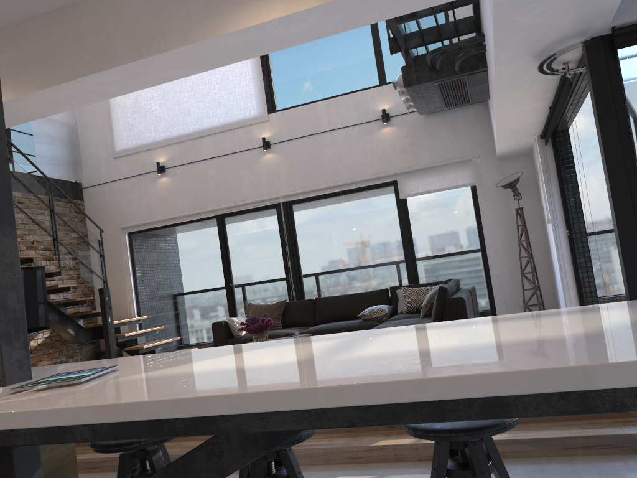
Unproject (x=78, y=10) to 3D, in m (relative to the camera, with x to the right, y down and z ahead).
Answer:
(-1.38, -1.36, 3.17)

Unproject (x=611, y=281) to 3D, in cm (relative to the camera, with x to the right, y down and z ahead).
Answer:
(390, 45, 734)

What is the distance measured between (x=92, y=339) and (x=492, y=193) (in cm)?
574

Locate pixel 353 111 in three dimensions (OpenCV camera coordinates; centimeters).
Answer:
(47, -180, 734)

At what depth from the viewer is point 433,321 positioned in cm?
481

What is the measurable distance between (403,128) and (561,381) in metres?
6.62

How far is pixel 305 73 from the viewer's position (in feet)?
25.0

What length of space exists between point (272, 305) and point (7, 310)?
17.8ft

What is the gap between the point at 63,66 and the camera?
3.20 metres

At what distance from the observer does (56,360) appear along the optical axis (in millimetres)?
7684

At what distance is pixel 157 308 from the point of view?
8314mm

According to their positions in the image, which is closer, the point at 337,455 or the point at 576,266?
the point at 337,455

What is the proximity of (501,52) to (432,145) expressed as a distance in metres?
3.81

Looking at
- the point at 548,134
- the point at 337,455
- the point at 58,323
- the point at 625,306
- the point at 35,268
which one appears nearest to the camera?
the point at 625,306

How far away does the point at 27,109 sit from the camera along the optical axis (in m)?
3.52

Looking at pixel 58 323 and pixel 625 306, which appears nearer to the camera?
pixel 625 306

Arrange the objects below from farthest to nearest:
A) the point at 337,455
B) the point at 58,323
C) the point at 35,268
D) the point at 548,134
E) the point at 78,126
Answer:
the point at 78,126
the point at 58,323
the point at 35,268
the point at 548,134
the point at 337,455

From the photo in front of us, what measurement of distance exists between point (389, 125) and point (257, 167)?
6.32 feet

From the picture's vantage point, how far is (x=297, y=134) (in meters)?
7.58

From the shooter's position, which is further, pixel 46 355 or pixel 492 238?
pixel 46 355

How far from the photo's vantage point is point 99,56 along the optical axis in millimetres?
3121

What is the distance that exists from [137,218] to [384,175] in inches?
151

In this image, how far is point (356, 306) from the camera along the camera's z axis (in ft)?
22.1
